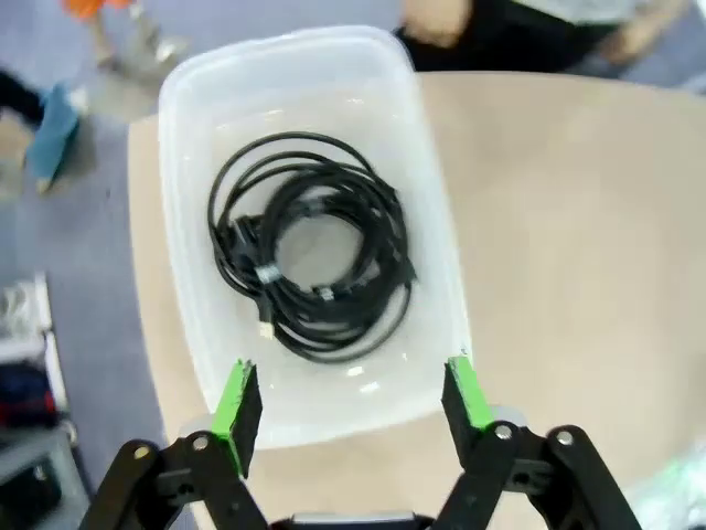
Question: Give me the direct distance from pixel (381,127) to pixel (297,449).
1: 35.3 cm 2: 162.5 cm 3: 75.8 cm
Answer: 1: 35.3 cm

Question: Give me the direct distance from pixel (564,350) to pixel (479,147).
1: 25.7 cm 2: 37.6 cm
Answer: 1: 25.7 cm

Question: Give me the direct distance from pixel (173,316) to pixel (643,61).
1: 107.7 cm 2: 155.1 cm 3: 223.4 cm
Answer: 3: 223.4 cm

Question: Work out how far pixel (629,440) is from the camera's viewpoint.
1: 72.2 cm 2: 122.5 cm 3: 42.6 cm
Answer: 3: 42.6 cm

